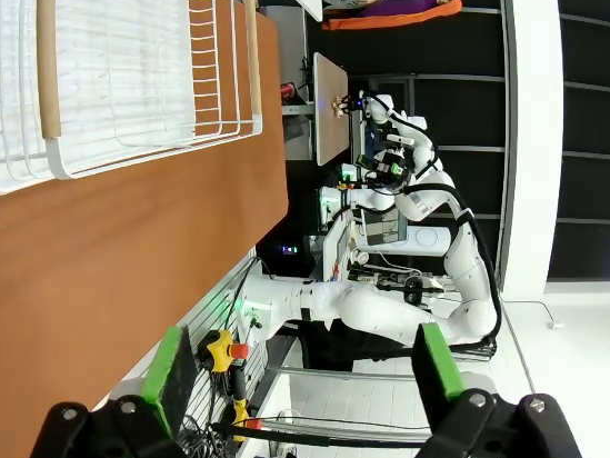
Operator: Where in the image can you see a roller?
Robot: no roller visible
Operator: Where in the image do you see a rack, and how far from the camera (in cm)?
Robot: (101,61), 43 cm
